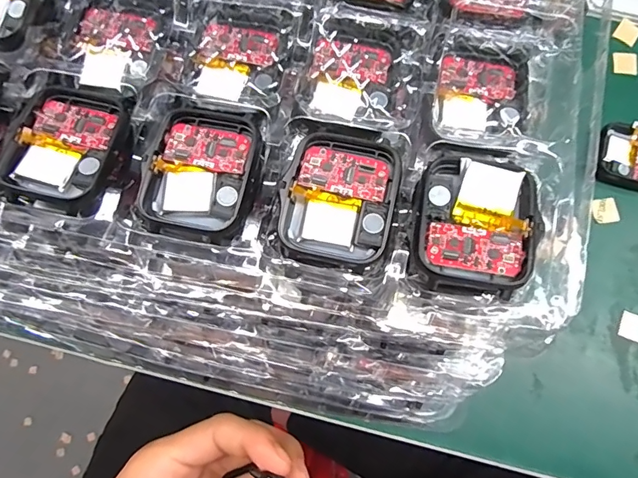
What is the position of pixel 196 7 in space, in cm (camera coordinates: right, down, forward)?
(-4.9, -9.3, 17.3)

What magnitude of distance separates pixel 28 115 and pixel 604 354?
1.017 ft

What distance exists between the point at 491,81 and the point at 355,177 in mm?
72

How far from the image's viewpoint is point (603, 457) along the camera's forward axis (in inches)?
9.62

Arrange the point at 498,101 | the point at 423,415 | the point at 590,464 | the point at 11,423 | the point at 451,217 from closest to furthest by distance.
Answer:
1. the point at 451,217
2. the point at 498,101
3. the point at 423,415
4. the point at 590,464
5. the point at 11,423

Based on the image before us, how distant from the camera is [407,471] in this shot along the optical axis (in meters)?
0.617

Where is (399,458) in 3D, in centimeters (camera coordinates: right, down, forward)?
(11.8, 32.0, 62.8)

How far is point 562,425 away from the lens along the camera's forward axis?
0.809 ft

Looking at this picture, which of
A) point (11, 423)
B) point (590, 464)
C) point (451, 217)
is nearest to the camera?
point (451, 217)

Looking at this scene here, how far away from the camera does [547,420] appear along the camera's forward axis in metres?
0.247

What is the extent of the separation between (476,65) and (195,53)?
111 mm

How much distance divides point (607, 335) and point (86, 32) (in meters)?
0.311

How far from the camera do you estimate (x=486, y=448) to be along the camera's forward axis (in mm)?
243

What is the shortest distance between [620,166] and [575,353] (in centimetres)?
11.8

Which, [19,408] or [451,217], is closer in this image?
[451,217]

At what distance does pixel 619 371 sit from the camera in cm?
25.1

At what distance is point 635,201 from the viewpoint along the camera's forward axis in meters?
0.270

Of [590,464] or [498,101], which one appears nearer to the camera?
[498,101]

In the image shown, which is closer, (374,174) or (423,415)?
(374,174)

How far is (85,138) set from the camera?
0.518ft

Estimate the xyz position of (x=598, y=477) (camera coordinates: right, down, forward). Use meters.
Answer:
(0.157, 0.134, 0.243)

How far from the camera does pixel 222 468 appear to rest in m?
0.232

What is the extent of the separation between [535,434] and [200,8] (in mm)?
276
